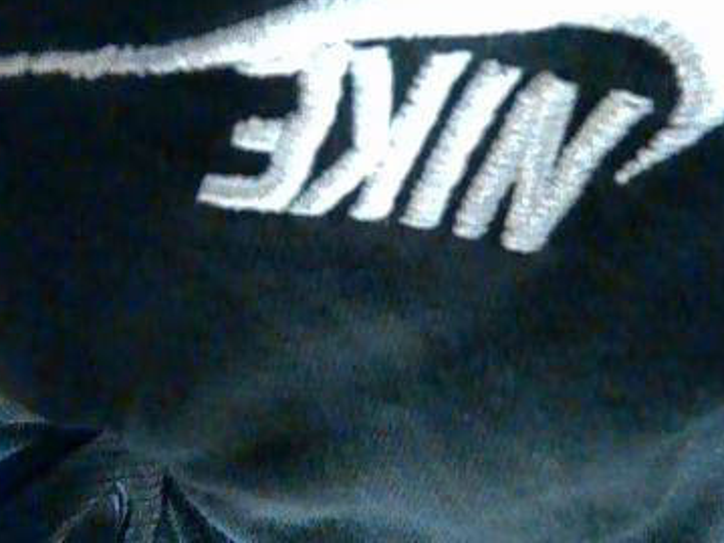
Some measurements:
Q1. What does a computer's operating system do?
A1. It manages the computer's hardware and lets other programs run on it.

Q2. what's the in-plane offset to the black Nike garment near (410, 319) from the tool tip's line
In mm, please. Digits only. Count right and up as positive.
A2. [-4, +25]

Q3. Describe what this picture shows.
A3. It is a close-up of dark fabric with a white embroidered Nike name and swoosh, seen upside down or mirrored, with some ribbed-looking material in the lower left corner.

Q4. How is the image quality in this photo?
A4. The photo is grainy and a bit blurry, with dark areas and very bright white stitching.

